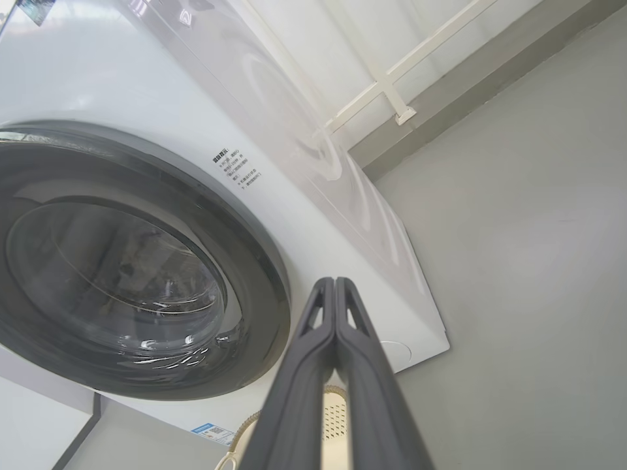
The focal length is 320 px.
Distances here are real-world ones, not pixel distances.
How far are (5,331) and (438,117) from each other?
1.218 meters

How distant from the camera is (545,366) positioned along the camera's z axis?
442 mm

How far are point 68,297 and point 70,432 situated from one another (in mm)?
1608

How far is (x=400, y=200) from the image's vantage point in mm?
1027

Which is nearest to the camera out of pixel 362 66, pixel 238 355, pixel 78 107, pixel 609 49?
pixel 78 107

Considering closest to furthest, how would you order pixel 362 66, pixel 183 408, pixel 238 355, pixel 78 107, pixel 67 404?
pixel 78 107, pixel 238 355, pixel 183 408, pixel 362 66, pixel 67 404

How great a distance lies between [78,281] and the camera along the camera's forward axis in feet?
1.682

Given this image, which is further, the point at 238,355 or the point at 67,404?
the point at 67,404

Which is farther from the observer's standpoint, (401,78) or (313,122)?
(401,78)

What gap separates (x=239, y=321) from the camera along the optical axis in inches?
18.10

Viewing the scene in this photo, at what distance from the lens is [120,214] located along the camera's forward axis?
1.416 ft

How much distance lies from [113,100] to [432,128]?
1029mm

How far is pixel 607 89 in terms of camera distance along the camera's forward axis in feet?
2.400

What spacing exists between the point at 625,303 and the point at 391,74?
100.6 centimetres

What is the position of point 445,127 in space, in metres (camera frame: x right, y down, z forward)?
(0.455, -0.371, 1.120)

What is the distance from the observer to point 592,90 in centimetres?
76.4

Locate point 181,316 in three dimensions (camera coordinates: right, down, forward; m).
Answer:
(-0.220, 0.137, 0.533)

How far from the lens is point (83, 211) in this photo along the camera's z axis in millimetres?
427

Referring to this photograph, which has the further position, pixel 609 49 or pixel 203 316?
pixel 609 49

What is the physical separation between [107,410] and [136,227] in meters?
1.674

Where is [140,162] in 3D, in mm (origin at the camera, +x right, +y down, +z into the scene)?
(-166, -70, 319)

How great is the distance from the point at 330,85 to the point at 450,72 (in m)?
0.462

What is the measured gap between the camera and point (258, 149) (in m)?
0.350
